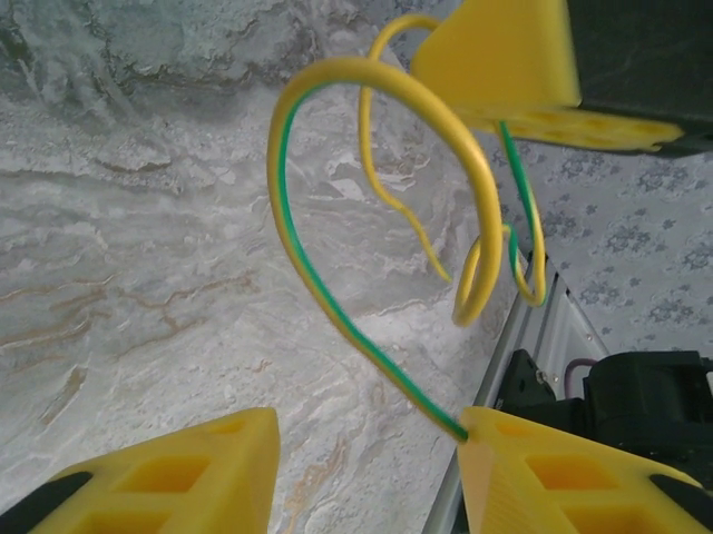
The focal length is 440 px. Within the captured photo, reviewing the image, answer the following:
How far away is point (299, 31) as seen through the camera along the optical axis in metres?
0.39

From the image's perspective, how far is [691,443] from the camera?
0.25 meters

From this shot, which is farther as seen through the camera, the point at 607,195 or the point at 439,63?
the point at 607,195

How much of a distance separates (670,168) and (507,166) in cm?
18.1

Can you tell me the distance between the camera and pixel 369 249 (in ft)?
1.11

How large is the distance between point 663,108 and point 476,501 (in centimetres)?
8.5

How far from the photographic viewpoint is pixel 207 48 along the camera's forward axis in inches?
11.78

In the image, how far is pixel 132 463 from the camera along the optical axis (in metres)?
0.07

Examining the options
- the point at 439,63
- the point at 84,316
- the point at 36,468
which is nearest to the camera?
the point at 439,63

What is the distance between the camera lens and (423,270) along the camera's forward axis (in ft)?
1.25

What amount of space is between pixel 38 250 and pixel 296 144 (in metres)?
0.19

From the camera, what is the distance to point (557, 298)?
576 millimetres

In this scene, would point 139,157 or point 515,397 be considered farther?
point 515,397

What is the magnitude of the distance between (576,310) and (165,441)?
0.63 metres

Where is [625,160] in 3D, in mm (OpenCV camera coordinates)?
(311, -126, 510)

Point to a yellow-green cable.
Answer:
(281,167)

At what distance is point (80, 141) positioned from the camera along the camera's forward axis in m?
0.21

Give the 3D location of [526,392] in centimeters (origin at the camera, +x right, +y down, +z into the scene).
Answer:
(15.4, 11.6, 40.7)
